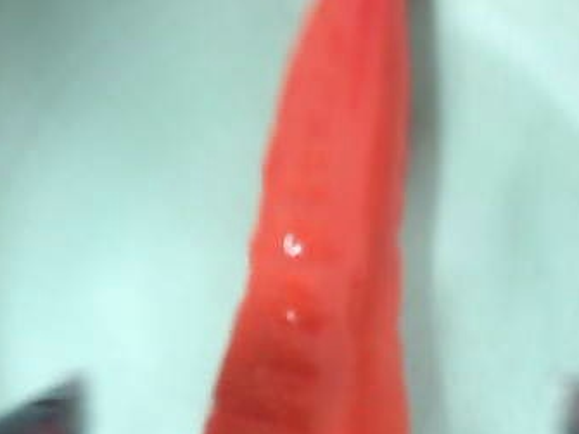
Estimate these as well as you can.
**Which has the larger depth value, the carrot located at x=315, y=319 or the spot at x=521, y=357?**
the spot at x=521, y=357

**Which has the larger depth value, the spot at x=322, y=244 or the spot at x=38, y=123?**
the spot at x=38, y=123

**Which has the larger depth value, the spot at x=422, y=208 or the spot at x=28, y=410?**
the spot at x=422, y=208

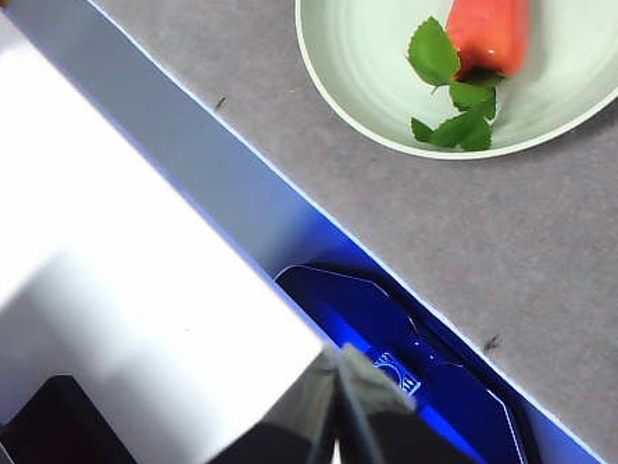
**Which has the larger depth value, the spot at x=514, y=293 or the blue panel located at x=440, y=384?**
the blue panel located at x=440, y=384

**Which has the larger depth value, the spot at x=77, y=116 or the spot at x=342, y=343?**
the spot at x=342, y=343

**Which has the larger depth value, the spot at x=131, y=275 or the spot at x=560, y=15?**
the spot at x=131, y=275

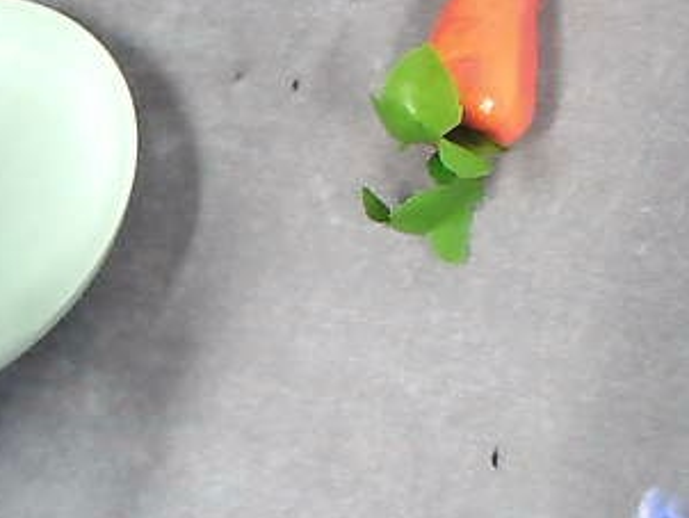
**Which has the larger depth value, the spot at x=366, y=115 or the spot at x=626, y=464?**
the spot at x=366, y=115

